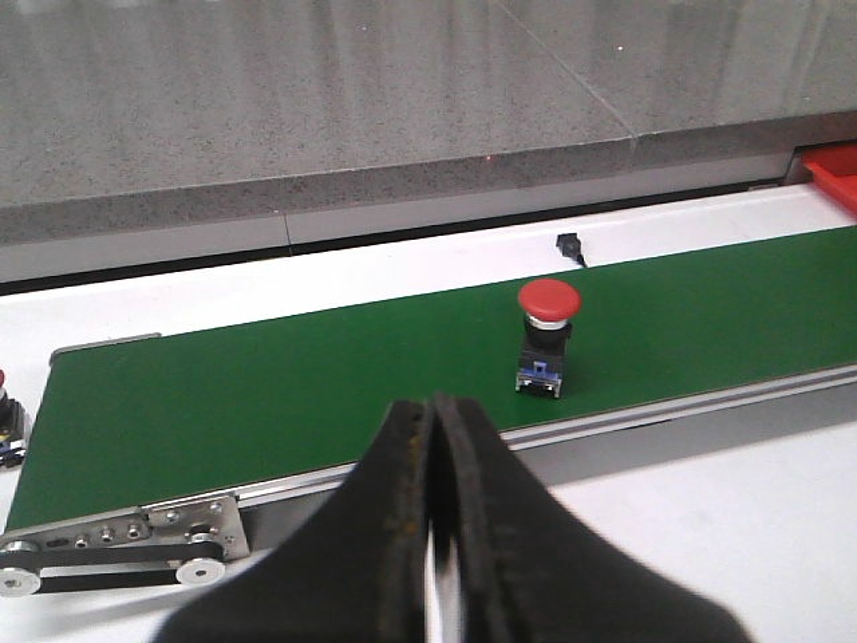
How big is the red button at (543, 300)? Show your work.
Actual span ≈ 3.9 cm
Endpoints: (518, 300), (581, 300)
Apparent span = 581 - 518 = 63 px
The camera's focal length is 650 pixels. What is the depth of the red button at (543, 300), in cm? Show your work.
Distance from the camera = focal length · actual span / apparent span = 650 · 3.9 / 63 = 40.2 cm
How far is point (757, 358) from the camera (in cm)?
46.6
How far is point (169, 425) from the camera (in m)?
0.432
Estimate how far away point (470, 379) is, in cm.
45.7
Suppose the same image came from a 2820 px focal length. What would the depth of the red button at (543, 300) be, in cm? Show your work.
Distance from the camera = focal length · actual span / apparent span = 2820 · 3.9 / 63 = 174.6 cm
